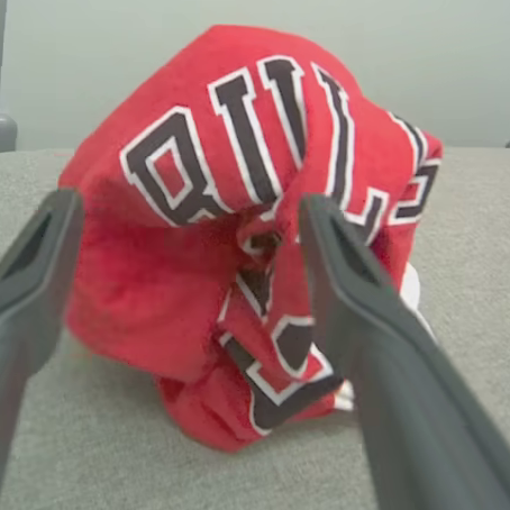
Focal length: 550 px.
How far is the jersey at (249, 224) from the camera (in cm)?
18.1
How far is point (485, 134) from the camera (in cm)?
115.4
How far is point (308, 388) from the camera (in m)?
0.186
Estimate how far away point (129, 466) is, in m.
0.197
